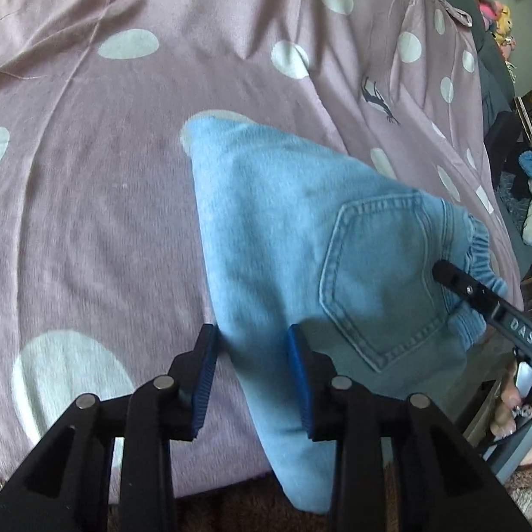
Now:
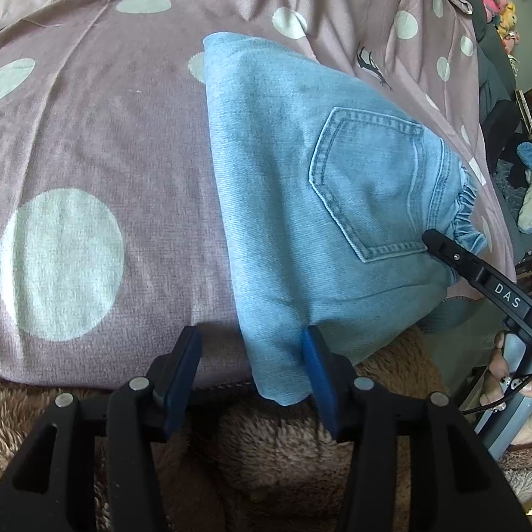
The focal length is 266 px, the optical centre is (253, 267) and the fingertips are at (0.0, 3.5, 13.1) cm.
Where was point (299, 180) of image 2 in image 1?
[309, 303]
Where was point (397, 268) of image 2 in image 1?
[413, 362]
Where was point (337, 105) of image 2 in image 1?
[345, 202]
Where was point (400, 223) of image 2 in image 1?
[418, 305]
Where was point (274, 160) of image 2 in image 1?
[279, 290]
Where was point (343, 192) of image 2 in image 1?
[356, 302]
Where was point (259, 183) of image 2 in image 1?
[263, 325]
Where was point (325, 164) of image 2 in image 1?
[336, 274]
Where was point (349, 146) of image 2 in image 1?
[360, 244]
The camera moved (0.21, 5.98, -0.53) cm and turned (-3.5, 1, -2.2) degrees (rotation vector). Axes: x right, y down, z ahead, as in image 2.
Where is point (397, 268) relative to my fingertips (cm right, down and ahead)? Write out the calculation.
In image 1: (413, 362)
Lens distortion: too large to triangulate
Depth by eye ~ 14.9 cm
Right of the camera ~ 9.1 cm
Down from the camera ~ 0.0 cm
From the fingertips = (right, down, depth) - fingertips = (9.1, 0.0, 14.9) - (0.0, 3.5, 13.1) = (9.1, -3.5, 1.8) cm
Would the fingertips close on that exact spot? no
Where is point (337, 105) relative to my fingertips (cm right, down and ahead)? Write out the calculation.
In image 1: (345, 202)
Lens distortion: too large to triangulate
Depth by eye ~ 13.3 cm
Right of the camera ~ 5.1 cm
Down from the camera ~ -9.8 cm
From the fingertips = (right, down, depth) - fingertips = (5.1, -9.8, 13.3) - (0.0, 3.5, 13.1) = (5.1, -13.3, 0.2) cm
Would the fingertips close on that exact spot? no
